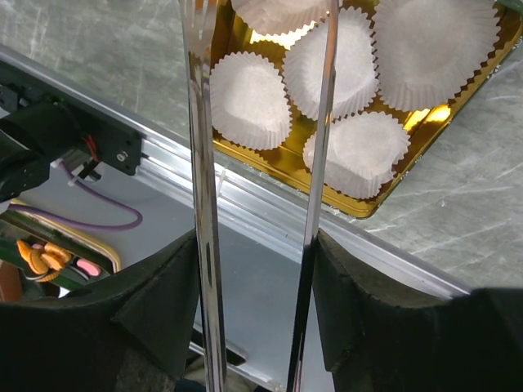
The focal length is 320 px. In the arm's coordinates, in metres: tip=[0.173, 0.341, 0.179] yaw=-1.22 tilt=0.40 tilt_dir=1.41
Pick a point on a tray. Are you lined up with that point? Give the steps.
Tray: pixel (282, 162)
Going straight down, the gripper lands at: (331, 98)
Offset right in the picture: about -0.032 m
Offset up in the picture: about -0.052 m
Picture right, in the arm's axes = (cos(yaw), sin(yaw)) = (cos(-1.22), sin(-1.22)) = (0.344, -0.939)
Picture up, in the arm's axes = (-sin(yaw), cos(yaw)) = (0.939, 0.344)
Move = offset right * picture right + offset up * picture up = -0.032 * (0.344, -0.939) + (-0.052) * (0.939, 0.344) = (-0.060, 0.012) m
Goal = tip + move = (0.173, 0.341) + (-0.060, 0.012) = (0.113, 0.353) m
Distance to move = sqrt((-0.060)^2 + 0.012^2) = 0.061 m
Lined up (within 0.02 m)? 0.061 >= 0.02, so no
